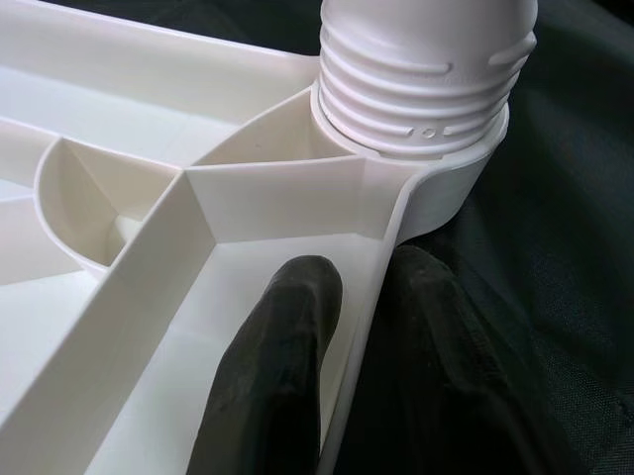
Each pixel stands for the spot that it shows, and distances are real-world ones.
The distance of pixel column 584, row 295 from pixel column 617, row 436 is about 38 mm.
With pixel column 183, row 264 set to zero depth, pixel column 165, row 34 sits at 28 mm.
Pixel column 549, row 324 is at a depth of 116 mm.
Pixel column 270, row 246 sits 145 mm from the camera.
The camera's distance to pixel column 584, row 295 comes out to 120 mm.
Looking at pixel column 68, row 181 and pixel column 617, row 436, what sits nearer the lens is pixel column 617, row 436.
